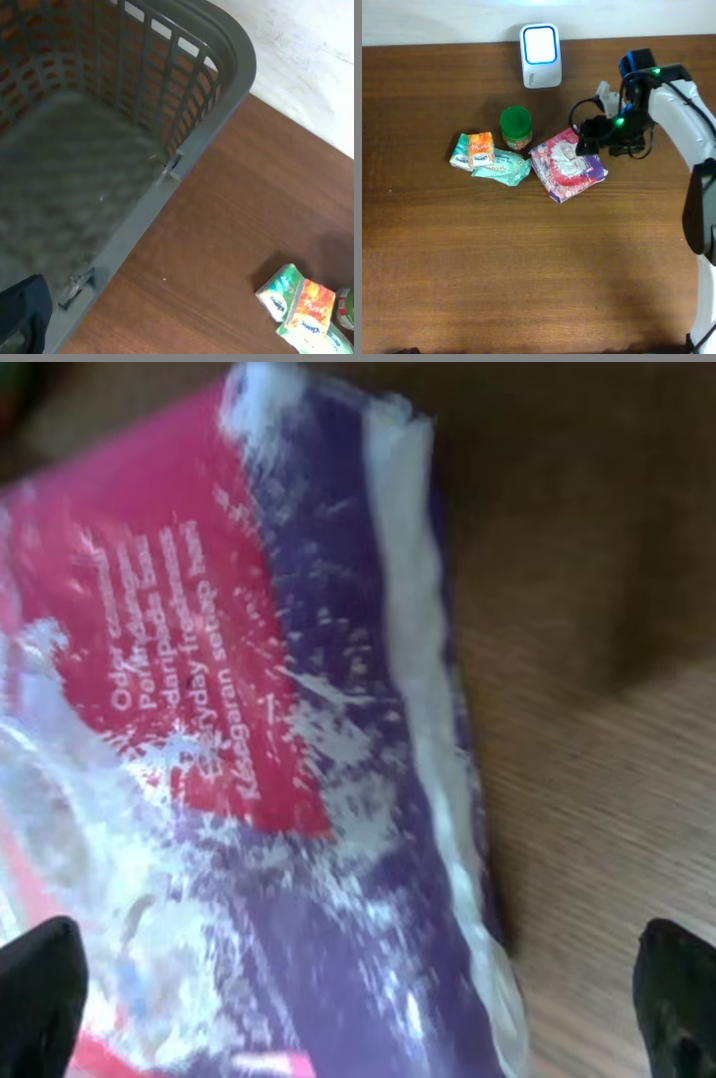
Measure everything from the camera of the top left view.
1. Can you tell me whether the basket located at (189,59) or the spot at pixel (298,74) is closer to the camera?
the basket located at (189,59)
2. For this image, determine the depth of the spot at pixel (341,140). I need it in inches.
approx. 23.3 in
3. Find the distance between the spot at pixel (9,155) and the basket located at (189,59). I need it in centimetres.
approx. 30.2 cm
